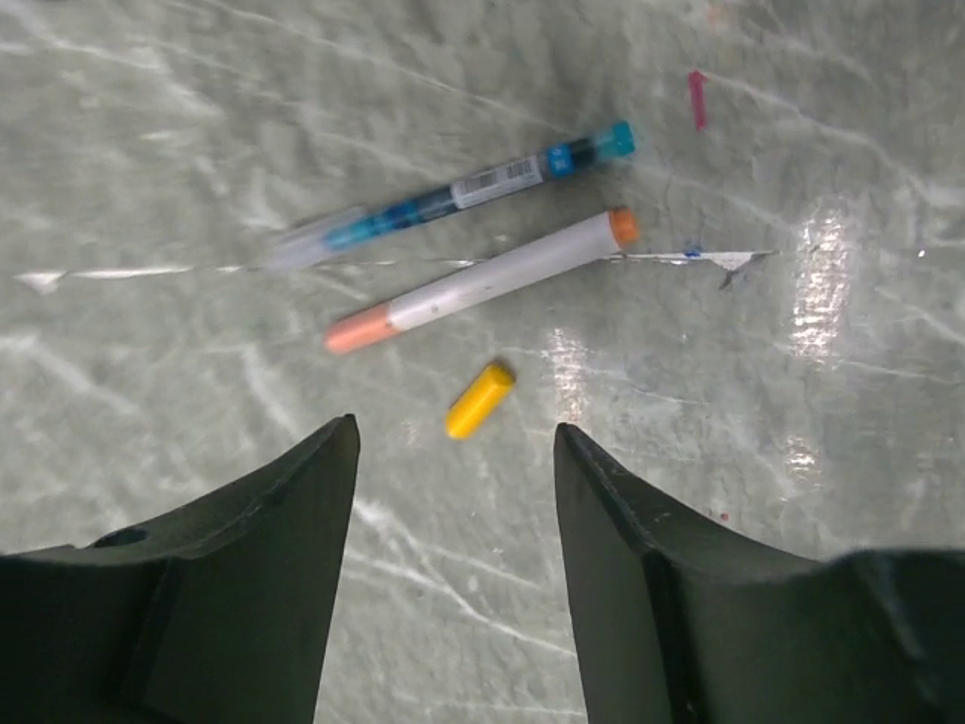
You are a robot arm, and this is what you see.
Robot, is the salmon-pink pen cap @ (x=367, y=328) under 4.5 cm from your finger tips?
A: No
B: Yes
A: No
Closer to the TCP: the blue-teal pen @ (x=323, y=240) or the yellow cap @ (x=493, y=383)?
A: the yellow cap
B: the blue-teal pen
A: the yellow cap
